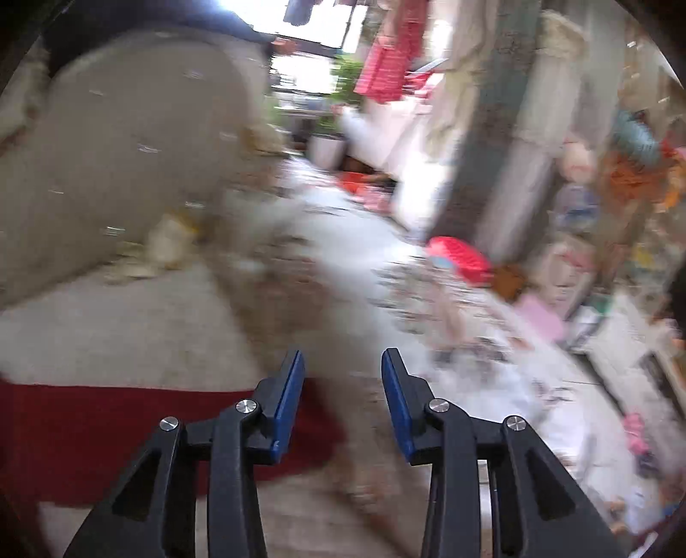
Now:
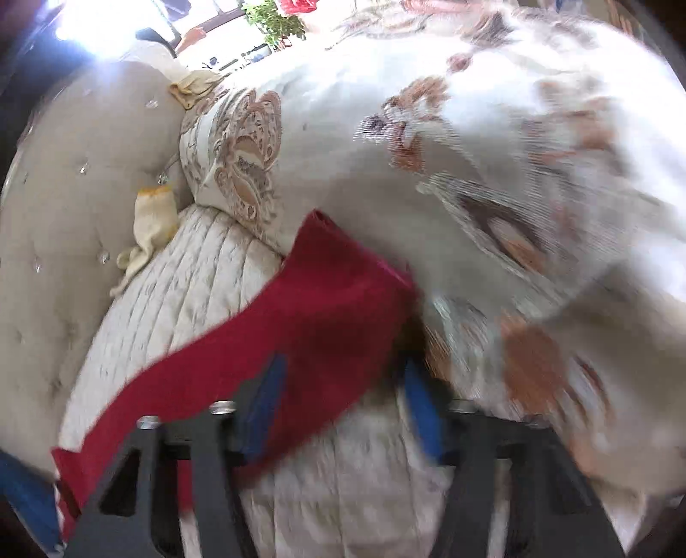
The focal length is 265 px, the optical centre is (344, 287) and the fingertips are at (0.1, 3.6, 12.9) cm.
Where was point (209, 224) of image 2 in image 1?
[215, 291]
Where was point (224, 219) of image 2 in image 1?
[232, 301]
